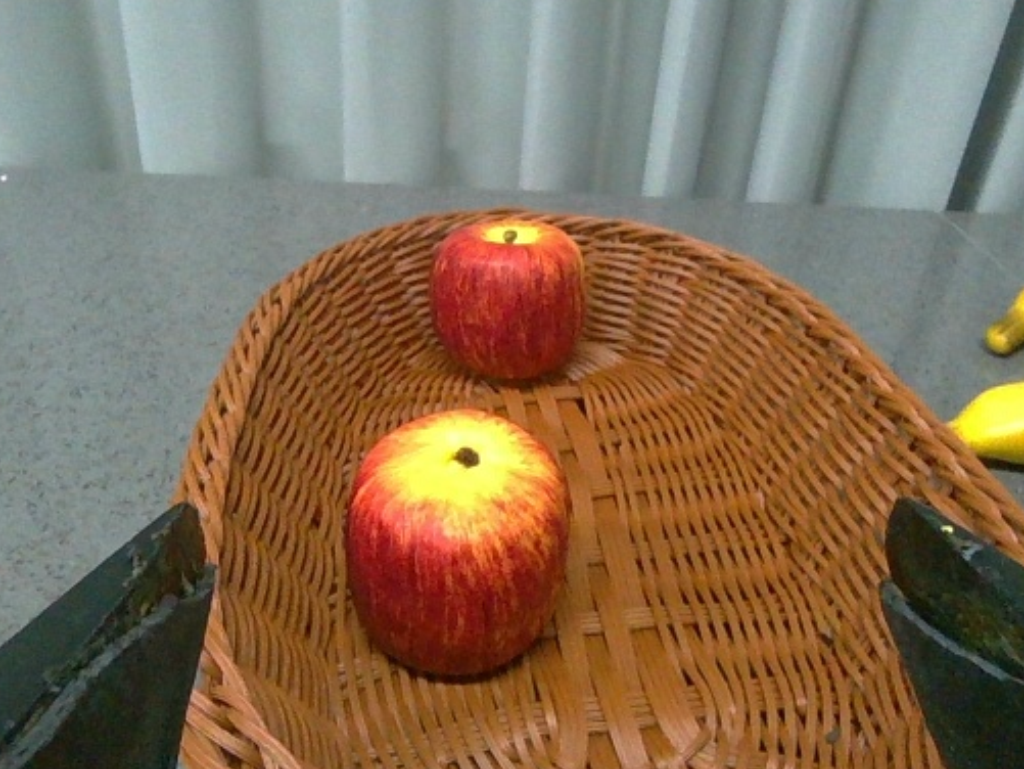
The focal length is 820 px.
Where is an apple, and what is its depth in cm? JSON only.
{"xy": [460, 508], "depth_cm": 22.1}
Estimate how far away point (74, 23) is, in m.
0.65
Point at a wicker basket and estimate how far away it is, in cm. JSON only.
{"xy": [714, 675], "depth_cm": 24.5}
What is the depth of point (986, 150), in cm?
64.4
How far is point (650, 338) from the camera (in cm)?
39.9
